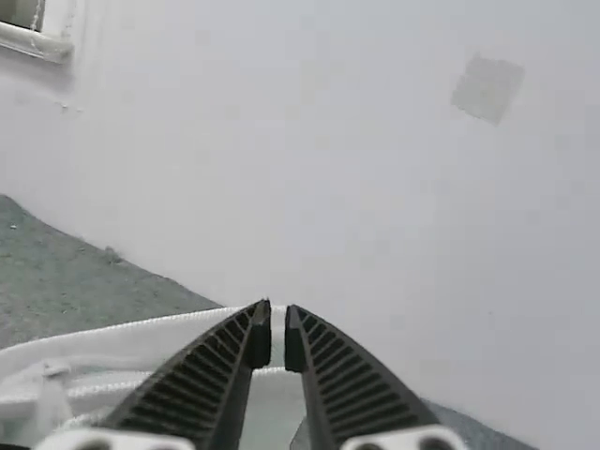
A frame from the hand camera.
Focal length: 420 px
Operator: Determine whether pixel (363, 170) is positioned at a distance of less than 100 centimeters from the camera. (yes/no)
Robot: yes
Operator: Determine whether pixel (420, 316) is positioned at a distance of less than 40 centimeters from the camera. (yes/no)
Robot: no
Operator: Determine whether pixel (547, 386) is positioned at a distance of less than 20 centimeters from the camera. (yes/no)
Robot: no
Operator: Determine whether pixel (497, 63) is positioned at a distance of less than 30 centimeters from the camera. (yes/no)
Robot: no
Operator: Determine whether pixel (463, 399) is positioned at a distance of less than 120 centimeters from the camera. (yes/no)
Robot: yes
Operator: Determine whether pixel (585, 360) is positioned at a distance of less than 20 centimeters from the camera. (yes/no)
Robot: no
